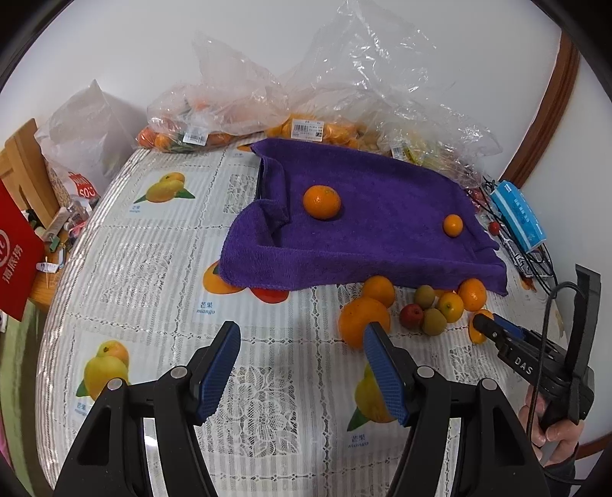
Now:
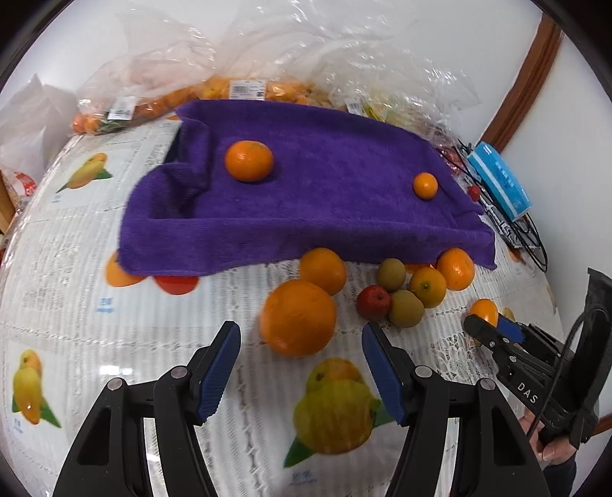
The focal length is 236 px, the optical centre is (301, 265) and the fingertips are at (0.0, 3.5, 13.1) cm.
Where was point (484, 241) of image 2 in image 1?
[497, 272]
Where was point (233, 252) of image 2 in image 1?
[317, 275]
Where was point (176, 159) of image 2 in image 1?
[261, 194]
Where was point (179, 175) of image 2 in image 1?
[269, 210]
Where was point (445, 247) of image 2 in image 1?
[465, 277]
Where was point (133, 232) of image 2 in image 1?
[240, 253]
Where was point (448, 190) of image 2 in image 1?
[471, 229]
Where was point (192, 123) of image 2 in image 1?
[270, 161]
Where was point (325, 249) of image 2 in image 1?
[381, 276]
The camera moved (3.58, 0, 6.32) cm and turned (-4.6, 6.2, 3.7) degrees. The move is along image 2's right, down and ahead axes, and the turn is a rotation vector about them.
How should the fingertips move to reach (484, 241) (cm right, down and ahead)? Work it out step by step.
In image 1: (497, 272)
Lens distortion: too large to triangulate
Estimated depth: about 19.8 cm
Right of the camera: about 19.8 cm
Down from the camera: about -2.6 cm
From the fingertips = (right, down, depth) - fingertips = (19.8, -2.6, 19.8) - (0.0, 3.5, 13.1) = (19.8, -6.1, 6.7) cm
If I closed now, would that point be between the fingertips? no
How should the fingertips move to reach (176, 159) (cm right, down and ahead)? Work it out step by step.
In image 1: (261, 194)
Lens distortion: too large to triangulate
Estimated depth: about 17.4 cm
Right of the camera: about -11.2 cm
Down from the camera: about -9.4 cm
From the fingertips = (right, down, depth) - fingertips = (-11.2, -9.4, 17.4) - (0.0, 3.5, 13.1) = (-11.2, -12.9, 4.3) cm
If I closed now, would that point be between the fingertips? no
